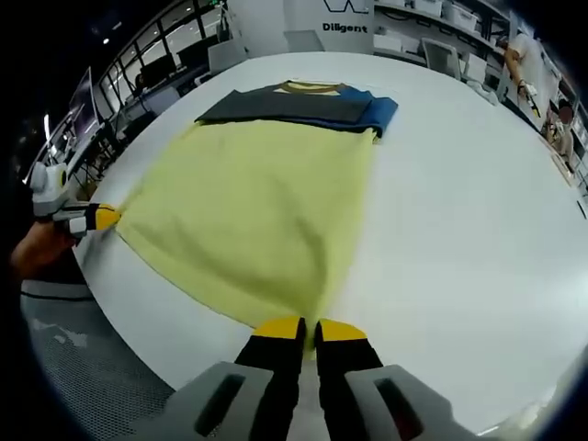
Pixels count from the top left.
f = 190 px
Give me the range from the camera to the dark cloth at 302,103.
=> 26.9 centimetres
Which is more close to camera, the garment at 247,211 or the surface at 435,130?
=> the garment at 247,211
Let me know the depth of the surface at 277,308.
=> 12.5 centimetres
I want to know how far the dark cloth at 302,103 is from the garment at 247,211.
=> 22.4 centimetres
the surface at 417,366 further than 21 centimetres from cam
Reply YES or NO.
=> NO
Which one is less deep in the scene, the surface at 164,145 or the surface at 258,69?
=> the surface at 164,145
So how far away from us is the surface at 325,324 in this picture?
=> 9.8 centimetres
